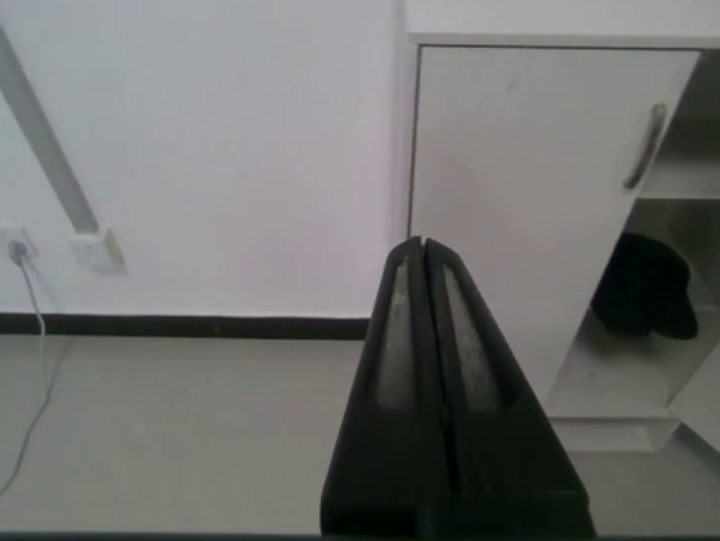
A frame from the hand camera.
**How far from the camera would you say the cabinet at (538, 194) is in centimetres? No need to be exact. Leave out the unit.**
53

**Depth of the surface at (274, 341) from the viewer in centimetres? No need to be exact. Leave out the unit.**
114

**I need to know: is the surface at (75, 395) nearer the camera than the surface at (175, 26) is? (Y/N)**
N

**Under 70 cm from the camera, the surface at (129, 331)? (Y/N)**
N

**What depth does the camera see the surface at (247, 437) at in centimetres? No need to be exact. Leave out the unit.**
99

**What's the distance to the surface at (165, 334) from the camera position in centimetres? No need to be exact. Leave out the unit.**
114

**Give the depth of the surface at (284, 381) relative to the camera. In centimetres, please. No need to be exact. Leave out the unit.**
107

